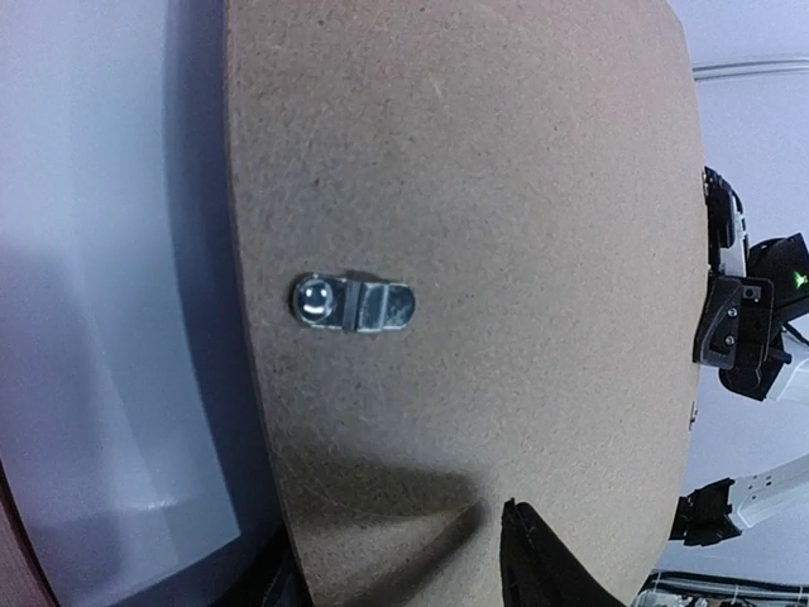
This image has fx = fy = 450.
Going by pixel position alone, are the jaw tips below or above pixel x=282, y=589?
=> above
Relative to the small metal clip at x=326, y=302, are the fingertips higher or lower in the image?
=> lower
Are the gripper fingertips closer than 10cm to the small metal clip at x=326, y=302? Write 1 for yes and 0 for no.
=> 1
